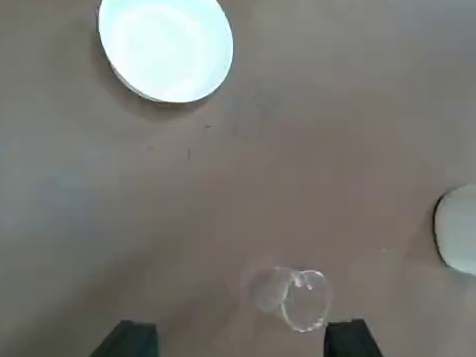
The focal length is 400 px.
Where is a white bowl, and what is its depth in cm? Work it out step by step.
Position in the image: (164, 30)
Opposite edges: (100, 34), (231, 34)
Apparent size = 231 - 100 = 131 px
Actual size: about 11.8 cm
Depth = focal length * actual size / apparent size = 400 * 11.8 / 131 = 36.0 cm
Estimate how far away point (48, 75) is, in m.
0.343
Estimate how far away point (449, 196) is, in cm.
57.1
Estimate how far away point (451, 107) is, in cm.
61.0
